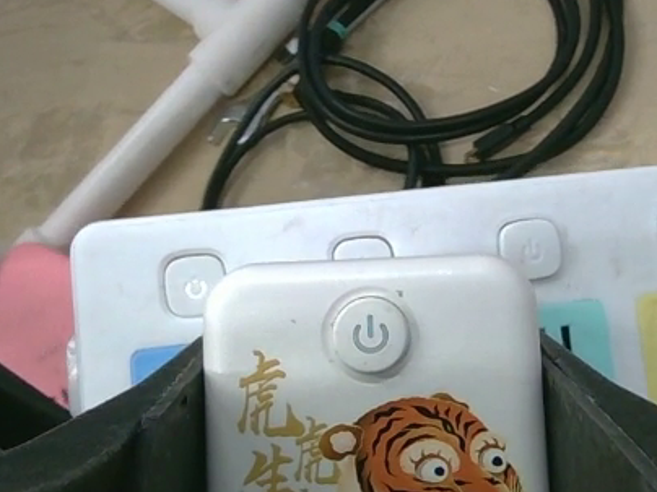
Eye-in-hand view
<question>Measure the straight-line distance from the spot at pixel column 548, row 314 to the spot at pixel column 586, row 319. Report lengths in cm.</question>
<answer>~0.9 centimetres</answer>
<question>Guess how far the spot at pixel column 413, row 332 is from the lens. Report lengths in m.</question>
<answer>Somewhere near 0.112 metres.</answer>
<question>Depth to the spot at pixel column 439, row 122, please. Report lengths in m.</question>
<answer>0.315 metres.</answer>
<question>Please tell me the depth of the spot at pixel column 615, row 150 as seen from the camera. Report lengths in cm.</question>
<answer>Around 29.6 centimetres.</answer>
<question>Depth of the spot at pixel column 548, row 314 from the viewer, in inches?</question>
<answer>It's roughly 6.5 inches from the lens.</answer>
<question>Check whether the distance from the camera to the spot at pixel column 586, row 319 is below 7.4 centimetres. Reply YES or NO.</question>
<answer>NO</answer>
